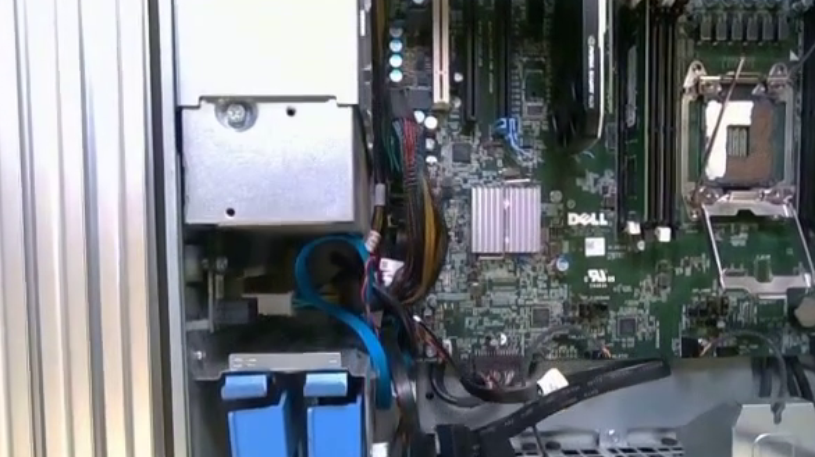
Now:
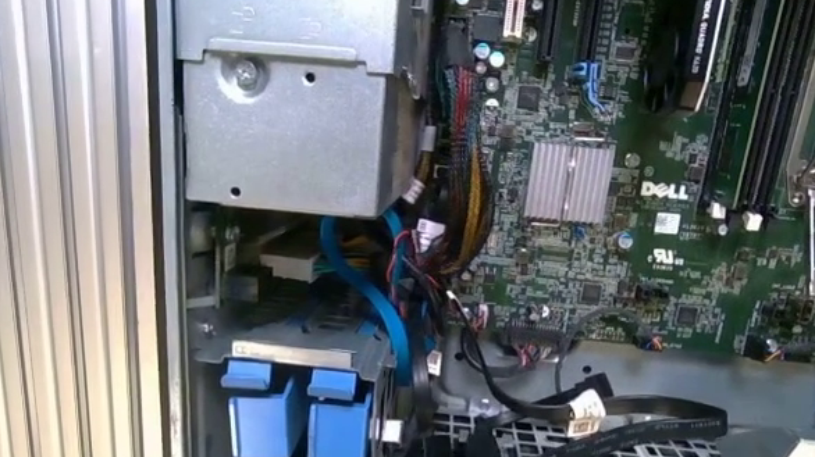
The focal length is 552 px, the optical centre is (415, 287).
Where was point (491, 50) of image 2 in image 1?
[426, 115]
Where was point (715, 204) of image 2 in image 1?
[630, 223]
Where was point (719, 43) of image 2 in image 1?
[606, 85]
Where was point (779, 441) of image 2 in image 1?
[726, 412]
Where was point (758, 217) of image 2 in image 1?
[667, 229]
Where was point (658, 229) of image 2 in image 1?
[588, 253]
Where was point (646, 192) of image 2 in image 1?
[572, 222]
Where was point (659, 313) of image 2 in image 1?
[603, 327]
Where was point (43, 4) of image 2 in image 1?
[18, 113]
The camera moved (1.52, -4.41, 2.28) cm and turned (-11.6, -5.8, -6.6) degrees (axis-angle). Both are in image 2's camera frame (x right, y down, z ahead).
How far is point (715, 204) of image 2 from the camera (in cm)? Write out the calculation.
In image 1: (630, 223)
Lens distortion: small
With the camera's turn undone = (630, 223) rotated by (11.6, 5.8, 6.6) degrees = (722, 131)
Shift in y = 131 - 204 = -73 px
Pixels from centre = 131 - 287 = -156 px
Depth = (focal length * move down - pixels from centre * move ahead) / shift = (552 * (-4.41) - (-156) * 2.28) / (-73) = (-2434.32 - (-355.68)) / (-73) = -2078.64 / (-73) = 28.5 cm
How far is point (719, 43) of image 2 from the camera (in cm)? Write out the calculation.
In image 1: (606, 85)
Lens distortion: small
With the camera's turn undone = (606, 85) rotated by (11.6, 5.8, 6.6) degrees = (728, -36)
Shift in y = -36 - 43 = -79 px
Pixels from centre = -36 - 287 = -323 px
Depth = (focal length * move down - pixels from centre * move ahead) / shift = (552 * (-4.41) - (-323) * 2.28) / (-79) = (-2434.32 - (-736.44)) / (-79) = -1697.88 / (-79) = 21.5 cm
